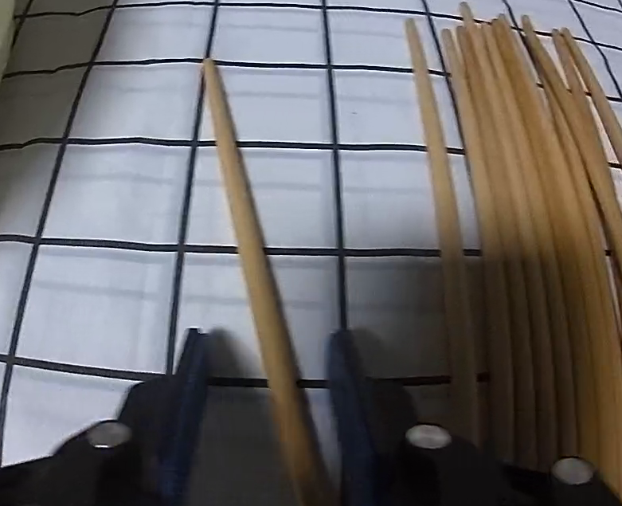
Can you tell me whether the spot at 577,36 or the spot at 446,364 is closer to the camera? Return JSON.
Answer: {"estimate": "spot at 446,364"}
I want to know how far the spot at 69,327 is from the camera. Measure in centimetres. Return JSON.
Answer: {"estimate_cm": 12.8}
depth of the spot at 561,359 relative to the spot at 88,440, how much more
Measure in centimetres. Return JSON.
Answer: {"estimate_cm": 5.8}
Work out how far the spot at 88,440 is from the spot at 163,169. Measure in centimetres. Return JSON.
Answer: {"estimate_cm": 10.0}
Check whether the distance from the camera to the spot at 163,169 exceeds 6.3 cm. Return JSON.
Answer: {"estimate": true}
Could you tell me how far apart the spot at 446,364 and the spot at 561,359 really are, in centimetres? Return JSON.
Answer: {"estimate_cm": 3.7}
